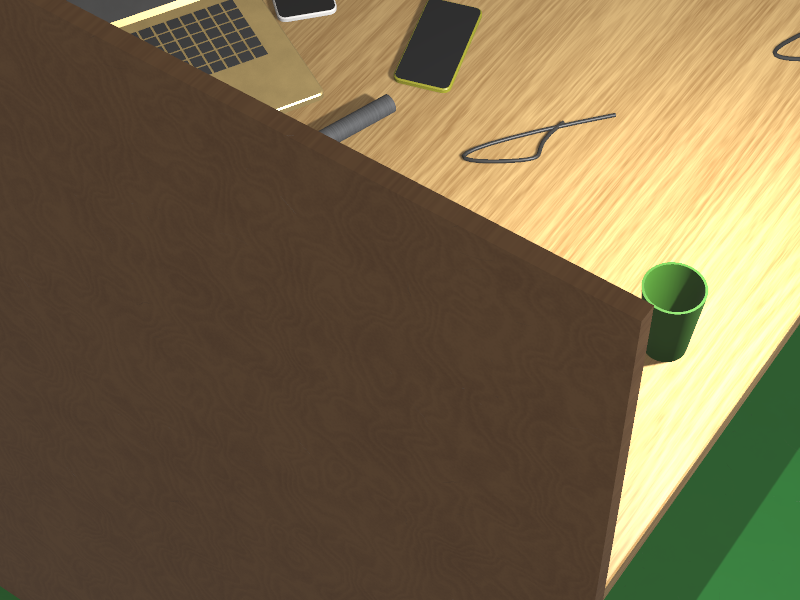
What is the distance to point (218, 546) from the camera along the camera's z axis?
2366 mm

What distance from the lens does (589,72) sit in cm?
240.7

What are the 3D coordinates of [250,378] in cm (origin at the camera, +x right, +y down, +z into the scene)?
(-15.6, 8.2, 200.9)

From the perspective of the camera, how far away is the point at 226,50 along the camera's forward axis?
94.93 inches

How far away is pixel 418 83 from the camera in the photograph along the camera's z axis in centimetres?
238.4

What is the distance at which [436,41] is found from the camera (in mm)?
2429

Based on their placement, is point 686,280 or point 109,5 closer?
point 686,280

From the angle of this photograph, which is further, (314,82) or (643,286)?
(314,82)

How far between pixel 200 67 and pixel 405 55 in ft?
0.843

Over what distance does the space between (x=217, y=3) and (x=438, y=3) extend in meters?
0.284

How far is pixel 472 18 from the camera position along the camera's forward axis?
245.5 centimetres

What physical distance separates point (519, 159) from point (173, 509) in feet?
1.986

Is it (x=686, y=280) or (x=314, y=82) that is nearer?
(x=686, y=280)

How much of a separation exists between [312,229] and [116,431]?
672mm

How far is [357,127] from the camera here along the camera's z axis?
2.324m

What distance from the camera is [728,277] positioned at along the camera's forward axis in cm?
220.4

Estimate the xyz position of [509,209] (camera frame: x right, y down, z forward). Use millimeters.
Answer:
(129, -107, 2267)
